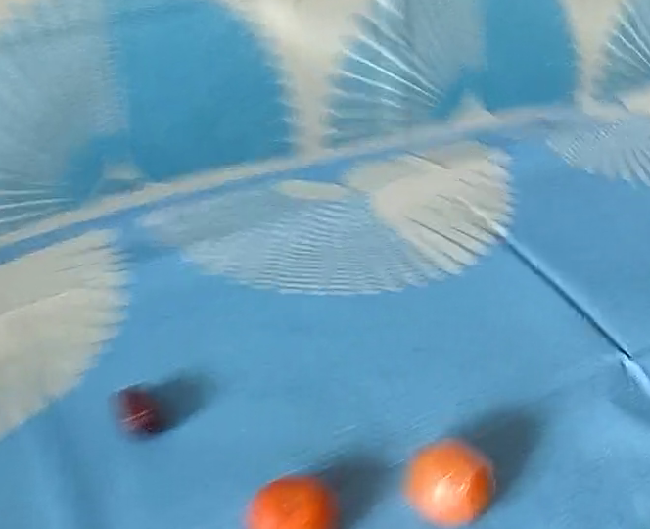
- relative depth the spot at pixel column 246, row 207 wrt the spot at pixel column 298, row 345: 10.2 cm.
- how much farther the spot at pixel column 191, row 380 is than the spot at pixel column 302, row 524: 9.4 cm.
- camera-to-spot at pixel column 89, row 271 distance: 45.9 cm.
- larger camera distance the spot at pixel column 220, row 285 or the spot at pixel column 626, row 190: The spot at pixel column 626, row 190.
